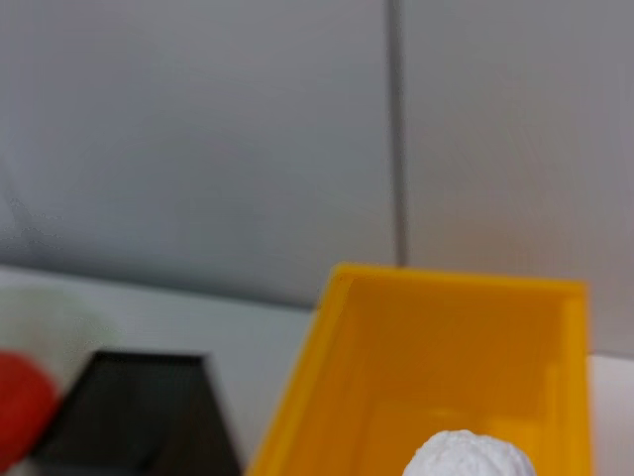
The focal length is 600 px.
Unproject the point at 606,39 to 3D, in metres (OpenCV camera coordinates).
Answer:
(0.145, -0.102, 0.310)

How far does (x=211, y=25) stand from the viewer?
41.0 centimetres

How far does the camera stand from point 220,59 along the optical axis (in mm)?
424

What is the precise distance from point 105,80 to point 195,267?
0.189m

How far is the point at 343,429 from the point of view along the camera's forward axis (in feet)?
1.158

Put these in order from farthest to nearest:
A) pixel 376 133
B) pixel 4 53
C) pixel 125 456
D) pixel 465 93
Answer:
pixel 4 53, pixel 376 133, pixel 465 93, pixel 125 456

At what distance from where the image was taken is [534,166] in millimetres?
366

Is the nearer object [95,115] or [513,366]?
[513,366]

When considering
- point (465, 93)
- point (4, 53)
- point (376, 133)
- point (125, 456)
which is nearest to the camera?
point (125, 456)

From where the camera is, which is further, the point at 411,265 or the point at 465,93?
the point at 411,265

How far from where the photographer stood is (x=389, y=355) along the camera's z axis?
0.393 meters

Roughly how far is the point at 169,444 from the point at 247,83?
25.0 centimetres

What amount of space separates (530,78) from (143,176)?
331 mm

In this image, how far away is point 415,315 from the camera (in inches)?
14.50

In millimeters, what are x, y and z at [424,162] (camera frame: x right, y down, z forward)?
(66, -50, 390)

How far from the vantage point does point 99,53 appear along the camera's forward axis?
0.454 metres

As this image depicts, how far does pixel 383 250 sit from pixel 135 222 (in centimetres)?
24.8

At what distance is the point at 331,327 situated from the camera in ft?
1.091

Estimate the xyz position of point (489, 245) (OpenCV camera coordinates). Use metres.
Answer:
(0.114, 0.004, 0.413)

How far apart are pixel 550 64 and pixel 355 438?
24.7cm

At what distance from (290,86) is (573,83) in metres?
0.180

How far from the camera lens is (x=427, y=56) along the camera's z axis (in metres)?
0.350

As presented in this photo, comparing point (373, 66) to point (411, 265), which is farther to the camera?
point (411, 265)
